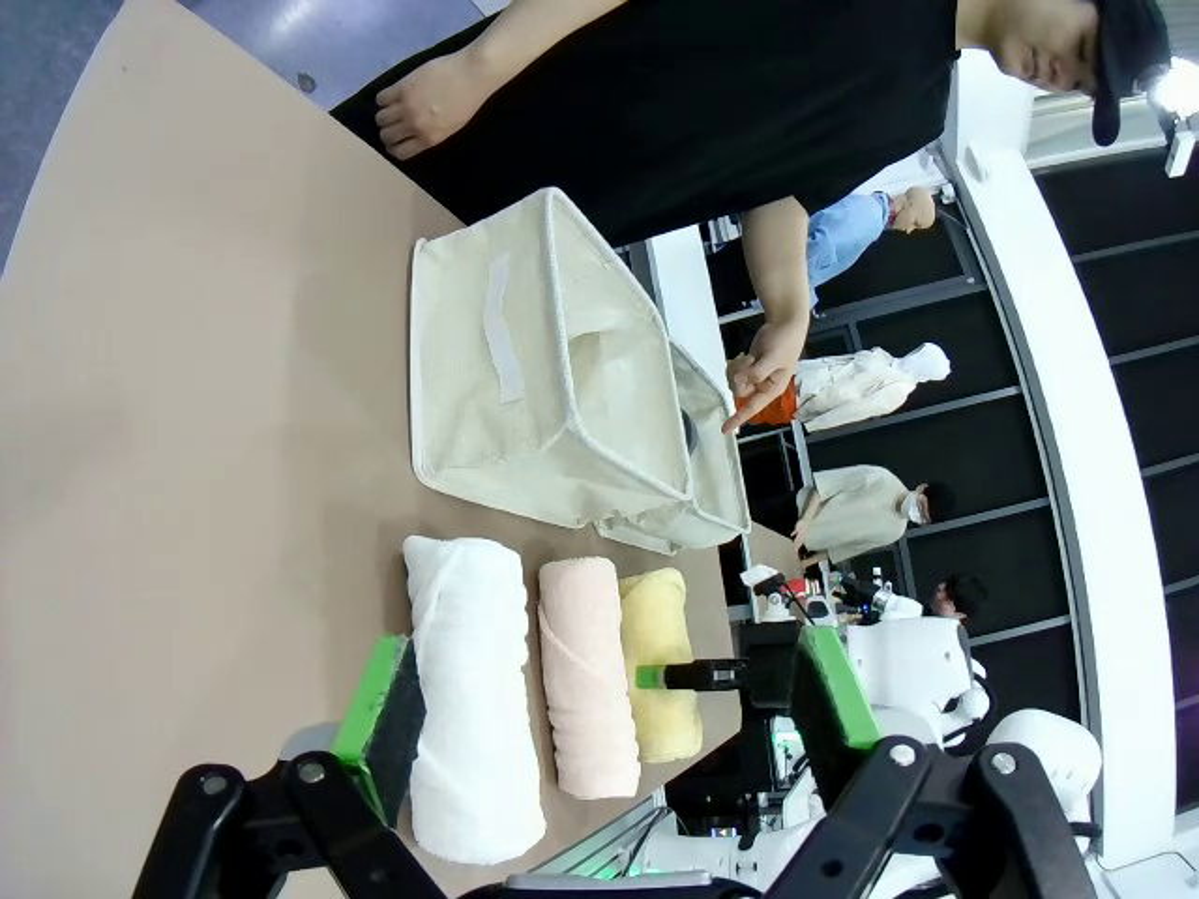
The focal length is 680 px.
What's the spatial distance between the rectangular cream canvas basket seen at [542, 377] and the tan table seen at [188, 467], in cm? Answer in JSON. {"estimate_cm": 24.2}
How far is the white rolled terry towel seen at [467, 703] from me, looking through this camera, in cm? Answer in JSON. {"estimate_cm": 38.5}
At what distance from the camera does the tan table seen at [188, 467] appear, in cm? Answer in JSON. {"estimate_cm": 30.7}
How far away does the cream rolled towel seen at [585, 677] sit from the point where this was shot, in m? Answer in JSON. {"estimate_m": 0.553}
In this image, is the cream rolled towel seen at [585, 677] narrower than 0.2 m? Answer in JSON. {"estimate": true}
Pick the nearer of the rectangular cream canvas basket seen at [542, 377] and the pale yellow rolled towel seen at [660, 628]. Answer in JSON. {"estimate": "rectangular cream canvas basket"}
